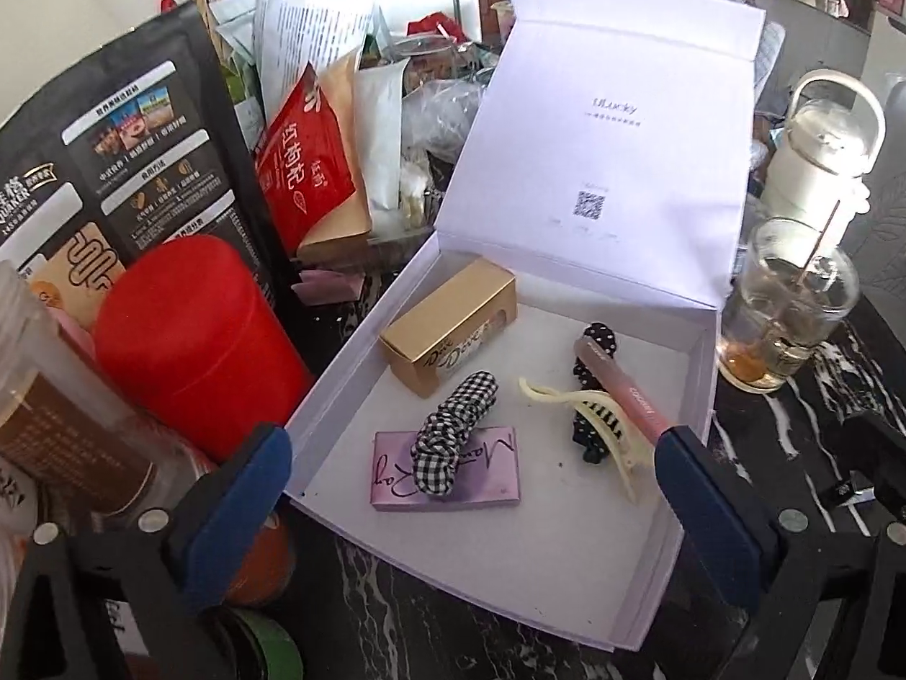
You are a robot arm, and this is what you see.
Compared with the white box at pixel 621,87, the black-and-white checked scrunchie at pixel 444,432 sits to the left in the photo.
The way the white box at pixel 621,87 must go, vertically in the frame, to land at the black-and-white checked scrunchie is down.
Toward the pink card, the white box at pixel 621,87 must move in the image in this vertical direction: down.
